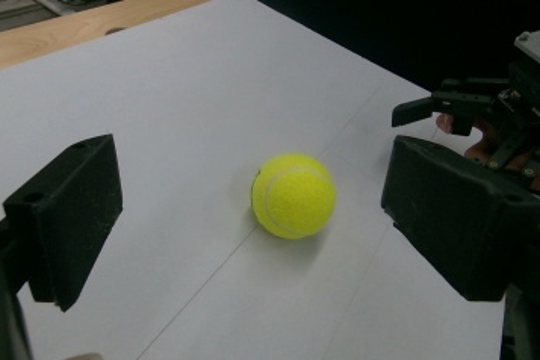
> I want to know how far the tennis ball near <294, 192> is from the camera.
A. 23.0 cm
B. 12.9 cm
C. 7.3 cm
A
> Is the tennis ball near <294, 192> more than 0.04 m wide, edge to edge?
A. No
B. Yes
B
